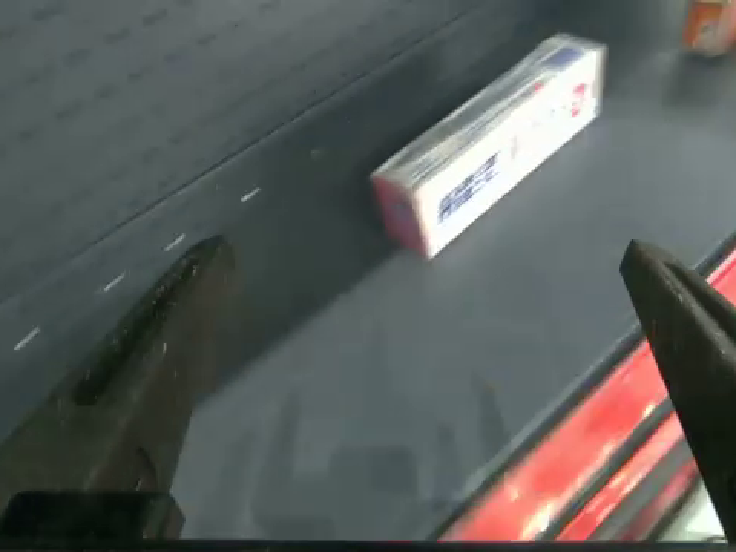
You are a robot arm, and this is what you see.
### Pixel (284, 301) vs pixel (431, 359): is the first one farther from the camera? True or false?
true

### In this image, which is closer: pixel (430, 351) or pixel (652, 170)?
pixel (430, 351)

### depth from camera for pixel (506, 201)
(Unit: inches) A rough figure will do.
14

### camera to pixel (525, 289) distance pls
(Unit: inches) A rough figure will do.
12

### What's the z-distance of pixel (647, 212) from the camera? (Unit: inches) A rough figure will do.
13

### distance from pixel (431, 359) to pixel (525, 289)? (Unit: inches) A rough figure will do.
3

